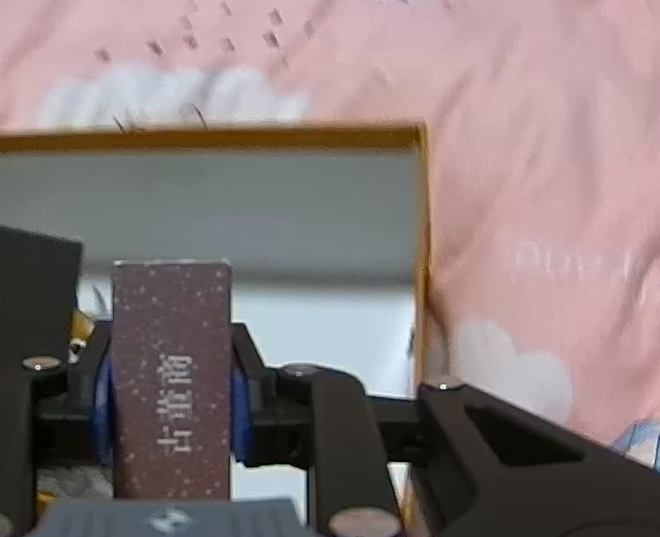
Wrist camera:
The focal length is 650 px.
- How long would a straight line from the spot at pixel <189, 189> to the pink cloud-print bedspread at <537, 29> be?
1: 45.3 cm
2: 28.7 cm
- 2: 28.7 cm
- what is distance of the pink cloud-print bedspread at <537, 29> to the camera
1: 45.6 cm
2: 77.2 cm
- 1: 45.6 cm
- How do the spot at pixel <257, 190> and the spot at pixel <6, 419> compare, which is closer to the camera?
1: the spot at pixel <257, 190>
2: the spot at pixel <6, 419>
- 2: the spot at pixel <6, 419>
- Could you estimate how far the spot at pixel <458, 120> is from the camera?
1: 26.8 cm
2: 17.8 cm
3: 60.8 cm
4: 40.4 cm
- 4: 40.4 cm
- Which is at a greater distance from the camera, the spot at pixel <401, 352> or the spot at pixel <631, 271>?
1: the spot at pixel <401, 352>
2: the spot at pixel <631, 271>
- 1: the spot at pixel <401, 352>
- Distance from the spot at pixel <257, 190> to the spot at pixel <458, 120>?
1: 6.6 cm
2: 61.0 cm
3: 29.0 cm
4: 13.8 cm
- 4: 13.8 cm
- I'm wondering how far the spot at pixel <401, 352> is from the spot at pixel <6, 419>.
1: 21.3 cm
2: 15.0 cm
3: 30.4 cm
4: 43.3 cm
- 3: 30.4 cm
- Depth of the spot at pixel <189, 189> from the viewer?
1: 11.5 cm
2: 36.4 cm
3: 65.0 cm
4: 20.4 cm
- 2: 36.4 cm
